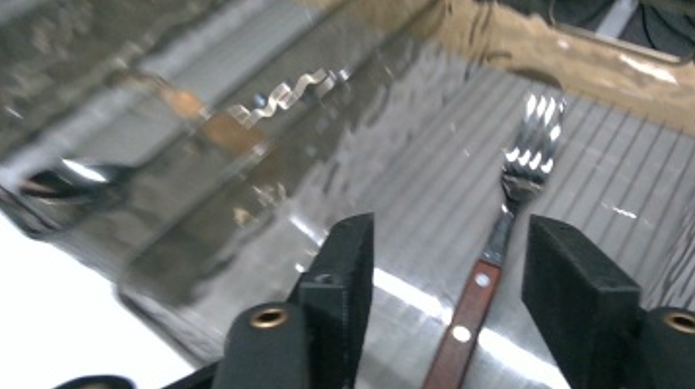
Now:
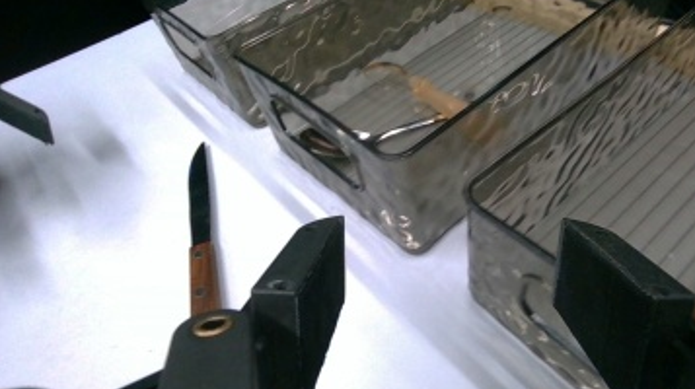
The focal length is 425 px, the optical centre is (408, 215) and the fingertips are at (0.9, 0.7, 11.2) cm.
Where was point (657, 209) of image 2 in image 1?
[428, 217]
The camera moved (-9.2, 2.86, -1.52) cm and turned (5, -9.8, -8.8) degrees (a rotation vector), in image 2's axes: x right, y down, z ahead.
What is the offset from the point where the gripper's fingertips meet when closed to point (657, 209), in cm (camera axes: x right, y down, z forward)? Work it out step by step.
In image 1: (428, 217)
Lens distortion: small
Without the rotation = (428, 217) rotated by (-5, 9.8, 8.8) degrees = (499, 263)
Shift in x = 499 − 657 = -158 px
Pixels from centre = 499 − 408 = 91 px
Depth = (focal length × move right − pixels from centre × move ahead) / shift = (425 × (-9.2) − 91 × (-1.52)) / (-158) = (-3910 − (-138.32)) / (-158) = -3771.68 / (-158) = 23.9 cm
Right of the camera = (x − centre x) × depth / focal length = (657 − 408) × 23.9 / 425 = 14.0 cm
Down from the camera = (y − centre y) × depth / focal length = (209 − 215) × 23.9 / 425 = -0.3 cm
From the fingertips = (right, down, depth) − fingertips = (14.0, -0.3, 23.9) − (0.9, 0.7, 11.2) = (13.1, -1.0, 12.7) cm
Would the fingertips close on that exact spot? no
